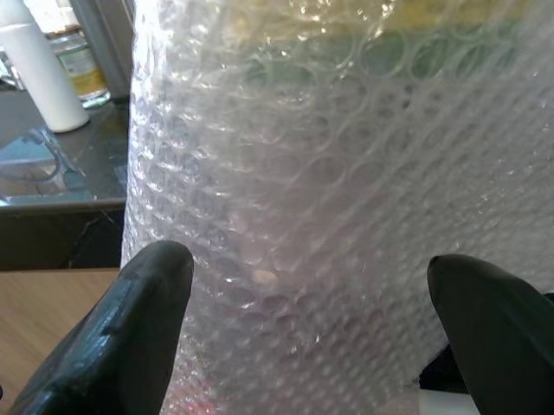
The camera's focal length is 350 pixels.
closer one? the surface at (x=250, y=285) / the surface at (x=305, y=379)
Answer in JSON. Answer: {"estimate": "surface at (x=250, y=285)"}
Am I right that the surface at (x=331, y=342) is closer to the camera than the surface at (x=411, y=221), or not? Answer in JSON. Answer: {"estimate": false}
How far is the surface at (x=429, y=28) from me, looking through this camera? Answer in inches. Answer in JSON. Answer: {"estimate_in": 3.0}
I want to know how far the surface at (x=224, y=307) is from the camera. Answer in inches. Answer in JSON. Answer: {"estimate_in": 4.6}
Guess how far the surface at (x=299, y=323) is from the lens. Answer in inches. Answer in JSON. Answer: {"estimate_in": 5.0}
